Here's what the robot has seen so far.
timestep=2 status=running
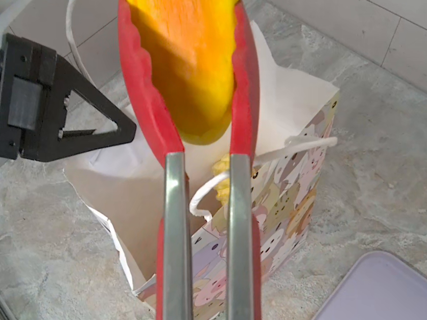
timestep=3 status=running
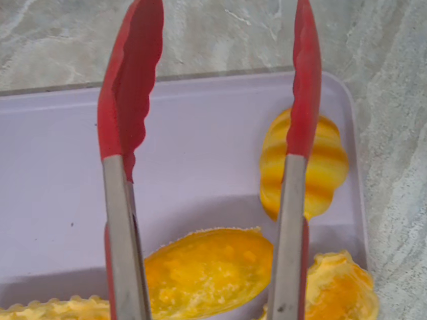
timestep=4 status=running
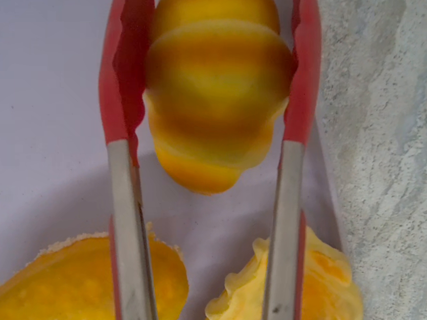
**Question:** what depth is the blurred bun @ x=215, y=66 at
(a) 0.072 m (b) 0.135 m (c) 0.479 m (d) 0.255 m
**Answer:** b

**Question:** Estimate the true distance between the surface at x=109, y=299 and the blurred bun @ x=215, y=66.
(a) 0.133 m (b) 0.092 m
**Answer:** b

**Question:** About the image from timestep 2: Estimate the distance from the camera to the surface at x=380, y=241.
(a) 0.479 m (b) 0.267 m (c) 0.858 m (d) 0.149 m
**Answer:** a

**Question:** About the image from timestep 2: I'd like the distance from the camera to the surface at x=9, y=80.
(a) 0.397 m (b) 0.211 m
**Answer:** b

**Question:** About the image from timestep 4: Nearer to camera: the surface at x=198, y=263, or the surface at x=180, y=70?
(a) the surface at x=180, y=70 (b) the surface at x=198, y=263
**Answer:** a

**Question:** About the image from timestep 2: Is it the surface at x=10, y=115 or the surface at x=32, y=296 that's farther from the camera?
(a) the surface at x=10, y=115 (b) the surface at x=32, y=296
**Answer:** b

